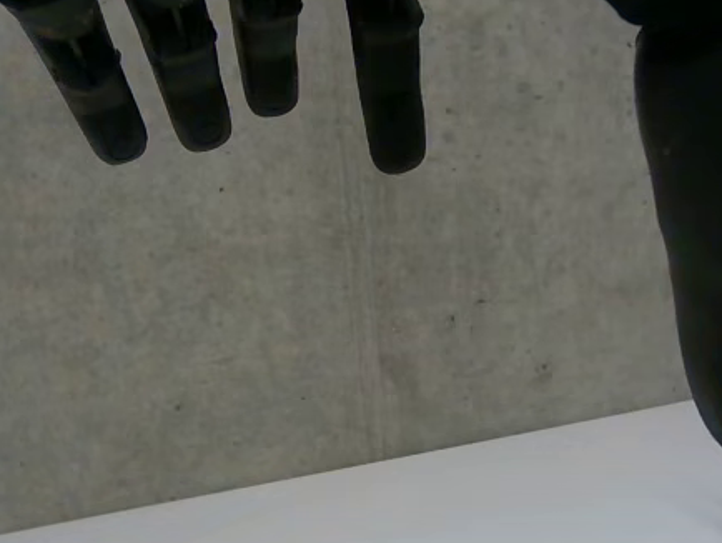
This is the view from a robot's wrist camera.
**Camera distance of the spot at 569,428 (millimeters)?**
770

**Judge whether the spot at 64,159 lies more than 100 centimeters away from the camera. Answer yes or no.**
no

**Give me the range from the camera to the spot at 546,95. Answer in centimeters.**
74.1

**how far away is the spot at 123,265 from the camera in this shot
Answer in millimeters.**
657

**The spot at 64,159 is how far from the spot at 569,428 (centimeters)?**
62.4

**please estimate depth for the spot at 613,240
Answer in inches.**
30.6

